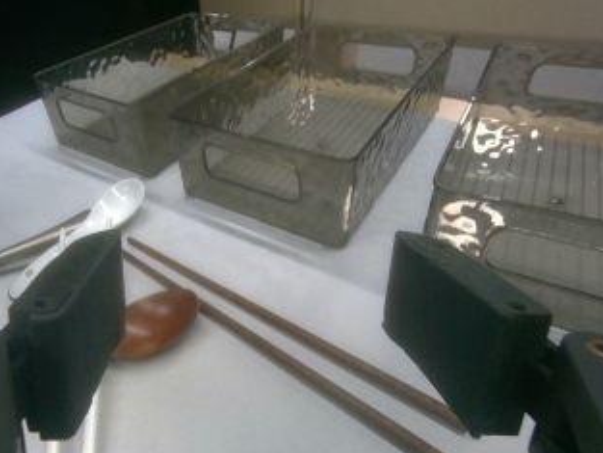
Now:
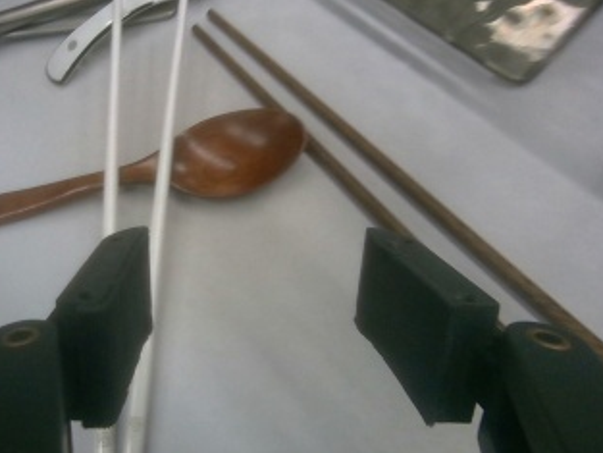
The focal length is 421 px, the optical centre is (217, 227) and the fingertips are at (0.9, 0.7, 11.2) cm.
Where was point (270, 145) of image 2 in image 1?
[173, 311]
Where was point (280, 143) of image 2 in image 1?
[180, 309]
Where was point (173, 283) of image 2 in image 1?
[110, 431]
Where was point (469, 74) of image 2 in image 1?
[307, 247]
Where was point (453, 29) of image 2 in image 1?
[289, 223]
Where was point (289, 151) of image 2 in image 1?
[188, 313]
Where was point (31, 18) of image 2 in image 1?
[0, 260]
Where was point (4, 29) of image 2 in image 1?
out of view
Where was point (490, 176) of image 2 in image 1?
[336, 306]
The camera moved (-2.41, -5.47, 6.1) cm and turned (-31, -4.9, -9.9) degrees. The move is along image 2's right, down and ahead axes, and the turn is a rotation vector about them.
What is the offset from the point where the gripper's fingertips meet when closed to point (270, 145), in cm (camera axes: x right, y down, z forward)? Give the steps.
Same point in image 1: (173, 311)
Lens distortion: small
Corrected for the turn = (173, 311) rotated by (31, 4.9, 9.9) degrees = (215, 71)
Disparity in y = 71 - 145 = -74 px
Pixels from centre = 71 - 227 = -156 px
Depth = (focal length * move down - pixels from centre * move ahead) / disparity = (421 * (-5.47) - (-156) * 6.1) / (-74) = (-2302.87 - (-951.6)) / (-74) = -1351.27 / (-74) = 18.3 cm
Right of the camera = (x - centre x) * depth / focal length = (270 - 217) * 18.3 / 421 = 2.3 cm
Down from the camera = (y - centre y) * depth / focal length = (145 - 227) * 18.3 / 421 = -3.6 cm
Offset = (right, down, depth) - fingertips = (2.3, -3.6, 18.3) - (0.9, 0.7, 11.2) = (1.4, -4.3, 7.1) cm
If I closed now, would that point be between the fingertips? no
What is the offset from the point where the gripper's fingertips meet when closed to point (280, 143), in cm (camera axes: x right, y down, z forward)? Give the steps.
Same point in image 1: (180, 309)
Lens distortion: small
Corrected for the turn = (180, 309) rotated by (31, 4.9, 9.9) degrees = (223, 70)
Disparity in y = 70 - 143 = -73 px
Pixels from centre = 70 - 227 = -157 px
Depth = (focal length * move down - pixels from centre * move ahead) / disparity = (421 * (-5.47) - (-157) * 6.1) / (-73) = (-2302.87 - (-957.7)) / (-73) = -1345.17 / (-73) = 18.4 cm
Right of the camera = (x - centre x) * depth / focal length = (280 - 217) * 18.4 / 421 = 2.8 cm
Down from the camera = (y - centre y) * depth / focal length = (143 - 227) * 18.4 / 421 = -3.7 cm
Offset = (right, down, depth) - fingertips = (2.8, -3.7, 18.4) - (0.9, 0.7, 11.2) = (1.9, -4.4, 7.2) cm
If I closed now, would that point be between the fingertips? no
